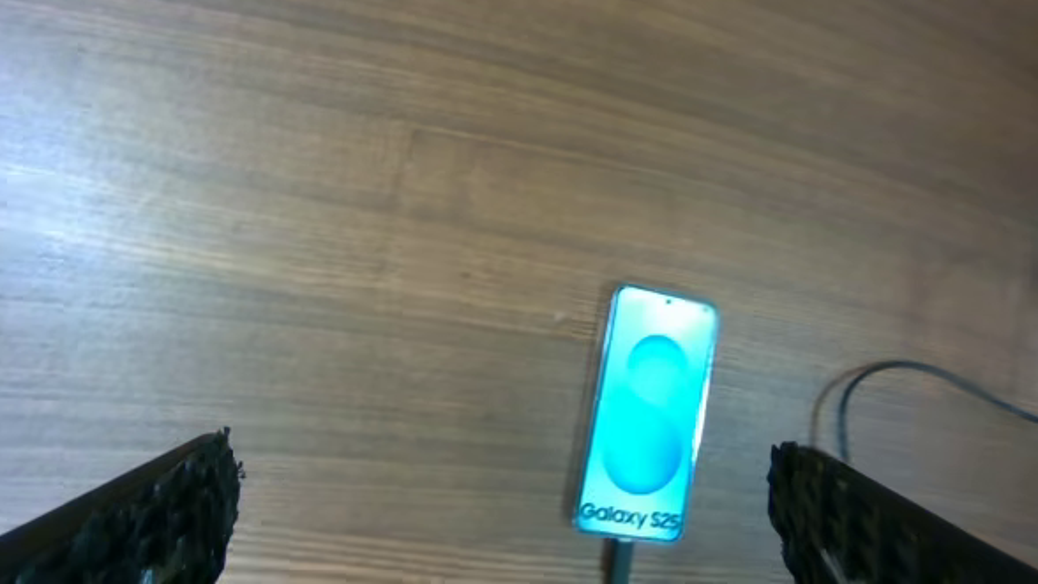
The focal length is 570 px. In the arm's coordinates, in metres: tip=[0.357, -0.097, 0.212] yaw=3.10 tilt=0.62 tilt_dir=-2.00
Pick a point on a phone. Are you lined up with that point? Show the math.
Phone: at (662, 327)
Where the gripper would land, going straight down: (406, 374)
Offset right in the image ~ 0.152 m
Offset up in the image ~ 0.027 m
Image right, in the arm's axes = (cos(yaw), sin(yaw)) = (cos(3.10), sin(3.10)) = (-0.999, 0.042)
Image up, in the arm's axes = (-sin(yaw), cos(yaw)) = (-0.042, -0.999)
Move = offset right * image right + offset up * image up = 0.152 * (-0.999, 0.042) + 0.027 * (-0.042, -0.999) = (-0.153, -0.021) m
New position = tip + move = (0.357, -0.097) + (-0.153, -0.021) = (0.204, -0.118) m
Distance to move = sqrt((-0.153)**2 + (-0.021)**2) = 0.154 m
Lined up (within 0.02 m)? 0.154 >= 0.02, so no
